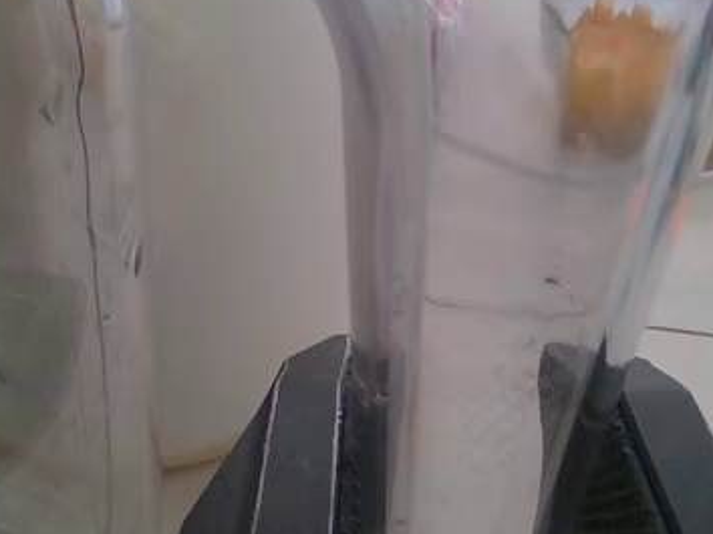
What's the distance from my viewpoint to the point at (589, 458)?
~76 millimeters
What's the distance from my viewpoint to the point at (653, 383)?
~76 millimeters
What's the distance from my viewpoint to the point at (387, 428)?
~72 millimeters
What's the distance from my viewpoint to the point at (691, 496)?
~66 millimeters
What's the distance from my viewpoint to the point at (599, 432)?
~74 millimeters
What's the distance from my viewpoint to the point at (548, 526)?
~80 millimeters
